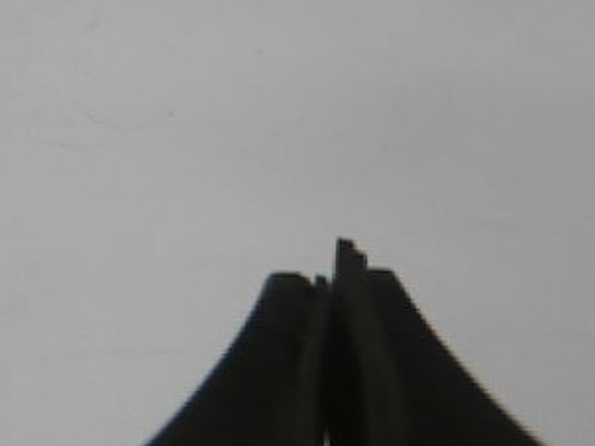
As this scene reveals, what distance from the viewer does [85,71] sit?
40.0cm

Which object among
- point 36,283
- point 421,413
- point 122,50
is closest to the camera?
point 421,413

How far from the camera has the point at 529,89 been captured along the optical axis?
1.337ft

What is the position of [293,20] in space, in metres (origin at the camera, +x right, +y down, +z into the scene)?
(-0.002, -0.090, 0.421)

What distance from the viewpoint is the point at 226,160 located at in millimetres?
382

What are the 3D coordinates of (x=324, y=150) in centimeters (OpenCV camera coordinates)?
(1.1, -2.9, 38.7)

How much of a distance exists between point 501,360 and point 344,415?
24.9cm

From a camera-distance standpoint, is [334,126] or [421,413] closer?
[421,413]

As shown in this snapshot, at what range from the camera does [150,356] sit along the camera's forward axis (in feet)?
1.117

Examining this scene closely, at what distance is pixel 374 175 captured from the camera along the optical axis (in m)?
0.382

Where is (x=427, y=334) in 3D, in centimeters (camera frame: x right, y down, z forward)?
(1.4, 1.2, 10.5)

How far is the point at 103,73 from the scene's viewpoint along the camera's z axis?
1.313ft

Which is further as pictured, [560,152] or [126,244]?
[560,152]

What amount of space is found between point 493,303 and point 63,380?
0.153 metres

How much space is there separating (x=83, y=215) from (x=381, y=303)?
26.9 cm

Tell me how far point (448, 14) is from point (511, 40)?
3.1 cm

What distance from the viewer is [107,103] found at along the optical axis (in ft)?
1.289

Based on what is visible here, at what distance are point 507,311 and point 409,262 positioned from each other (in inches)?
1.56

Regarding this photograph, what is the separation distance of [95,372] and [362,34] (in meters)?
0.184

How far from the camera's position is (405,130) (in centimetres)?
39.4

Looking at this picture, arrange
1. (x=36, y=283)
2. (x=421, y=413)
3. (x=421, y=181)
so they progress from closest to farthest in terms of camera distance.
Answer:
(x=421, y=413) < (x=36, y=283) < (x=421, y=181)

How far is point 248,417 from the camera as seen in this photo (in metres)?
0.087
